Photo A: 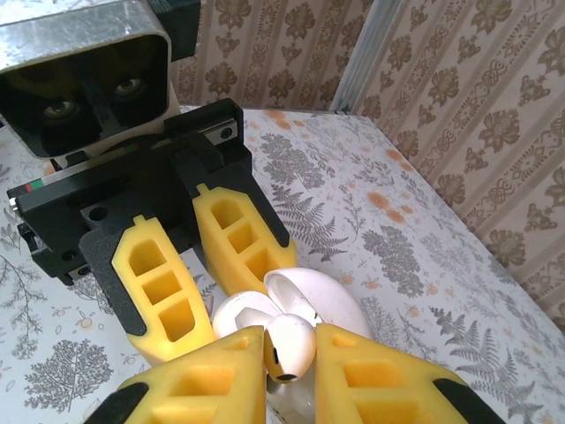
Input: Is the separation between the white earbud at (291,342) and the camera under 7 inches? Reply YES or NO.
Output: YES.
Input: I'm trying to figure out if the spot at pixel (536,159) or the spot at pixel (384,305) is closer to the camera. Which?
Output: The spot at pixel (384,305).
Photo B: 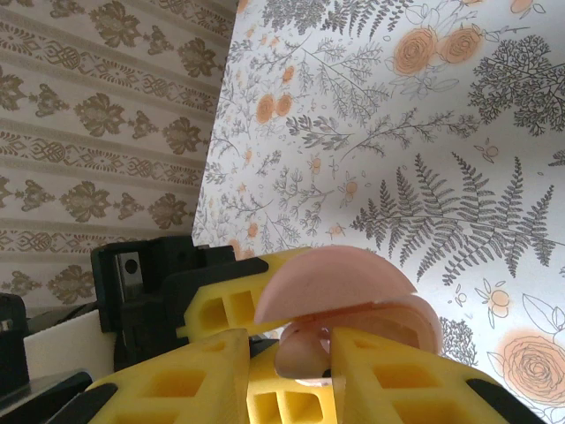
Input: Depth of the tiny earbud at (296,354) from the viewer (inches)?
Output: 3.7 inches.
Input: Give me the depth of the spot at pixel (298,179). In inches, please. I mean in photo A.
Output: 22.7 inches.
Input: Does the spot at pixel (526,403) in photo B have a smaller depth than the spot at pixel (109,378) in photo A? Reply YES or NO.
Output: YES.
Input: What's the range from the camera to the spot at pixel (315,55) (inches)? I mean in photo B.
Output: 15.6 inches.
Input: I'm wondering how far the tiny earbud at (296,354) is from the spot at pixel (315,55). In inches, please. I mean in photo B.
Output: 14.7 inches.
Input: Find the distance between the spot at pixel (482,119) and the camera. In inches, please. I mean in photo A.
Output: 23.1 inches.
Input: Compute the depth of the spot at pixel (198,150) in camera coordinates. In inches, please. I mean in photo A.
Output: 5.3 inches.
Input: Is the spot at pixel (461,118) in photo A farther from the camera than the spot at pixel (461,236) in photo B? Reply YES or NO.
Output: YES.
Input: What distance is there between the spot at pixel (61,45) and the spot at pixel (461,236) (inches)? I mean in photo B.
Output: 22.8 inches.
